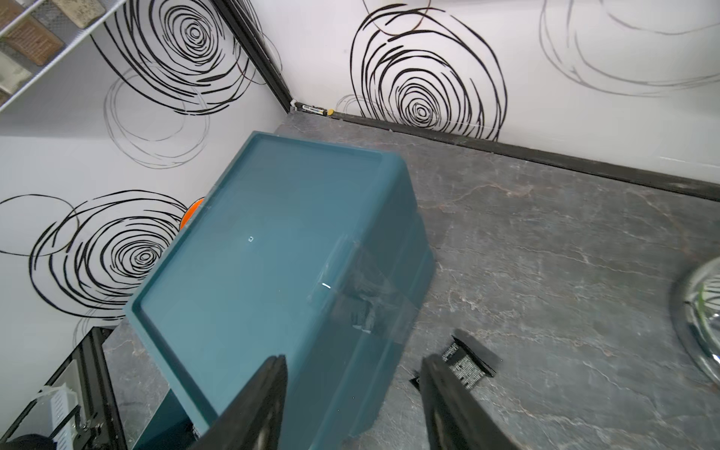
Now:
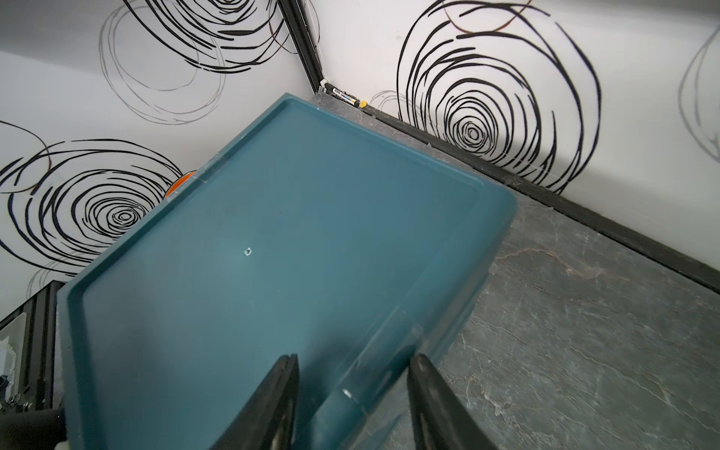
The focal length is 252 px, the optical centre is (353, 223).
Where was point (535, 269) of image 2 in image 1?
[484, 199]
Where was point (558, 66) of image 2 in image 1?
[462, 45]
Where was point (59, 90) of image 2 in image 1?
[78, 159]
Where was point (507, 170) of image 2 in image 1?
[455, 133]
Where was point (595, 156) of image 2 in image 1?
[509, 104]
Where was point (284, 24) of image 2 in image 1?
[249, 62]
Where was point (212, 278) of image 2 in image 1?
[246, 229]
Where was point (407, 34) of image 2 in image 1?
[351, 47]
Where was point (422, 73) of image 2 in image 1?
[370, 74]
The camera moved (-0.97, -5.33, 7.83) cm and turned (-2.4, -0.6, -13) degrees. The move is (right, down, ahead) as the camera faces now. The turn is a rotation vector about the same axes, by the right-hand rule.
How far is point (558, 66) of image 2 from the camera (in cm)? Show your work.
Match in image 1: (462, 45)
Lens distortion: small, but non-square pixels can throw off triangulation
Estimated depth ≈ 27.3 cm
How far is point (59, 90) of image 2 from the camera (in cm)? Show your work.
Match in image 1: (78, 159)
Lens distortion: small, but non-square pixels can throw off triangulation
Estimated depth ≈ 41.1 cm
